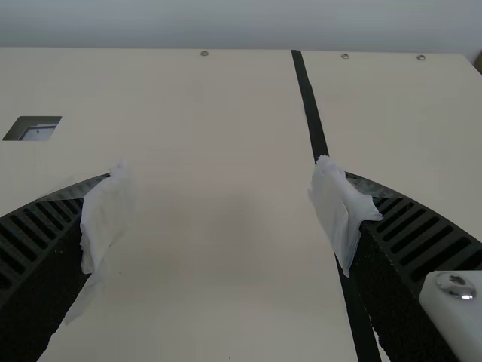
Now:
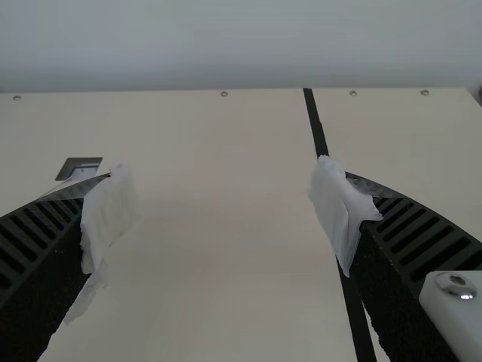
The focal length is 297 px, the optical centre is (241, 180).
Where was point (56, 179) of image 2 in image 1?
[4, 138]
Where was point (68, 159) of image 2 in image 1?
[20, 117]
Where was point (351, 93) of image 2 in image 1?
[343, 56]
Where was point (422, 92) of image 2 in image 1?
[418, 57]
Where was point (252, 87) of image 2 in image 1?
[236, 47]
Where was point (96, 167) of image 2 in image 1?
[53, 128]
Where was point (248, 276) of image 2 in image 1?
[227, 246]
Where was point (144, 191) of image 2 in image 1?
[109, 154]
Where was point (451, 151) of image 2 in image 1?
[450, 116]
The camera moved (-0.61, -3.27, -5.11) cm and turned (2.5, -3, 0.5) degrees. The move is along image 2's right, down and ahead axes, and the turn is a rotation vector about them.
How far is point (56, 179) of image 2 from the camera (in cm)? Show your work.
In image 1: (4, 138)
Lens distortion: small
Without the rotation = (4, 138) rotated by (-2.5, 3, -0.5) degrees = (29, 154)
Parallax in x = 29 - 56 = -27 px
Pixels from centre = 29 - 241 = -212 px
Depth = (focal length * move right - pixels from centre * move ahead) / parallax = (297 * (-0.61) - (-212) * (-5.11)) / (-27) = (-181.17 - 1083.32) / (-27) = -1264.49 / (-27) = 46.8 cm
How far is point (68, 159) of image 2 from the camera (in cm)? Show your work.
In image 1: (20, 117)
Lens distortion: small
Without the rotation = (20, 117) rotated by (-2.5, 3, -0.5) degrees = (44, 134)
Parallax in y = 134 - 159 = -25 px
Pixels from centre = 134 - 180 = -46 px
Depth = (focal length * move down - pixels from centre * move ahead) / parallax = (297 * (-3.27) - (-46) * (-5.11)) / (-25) = (-971.19 - 235.06) / (-25) = -1206.25 / (-25) = 48.2 cm
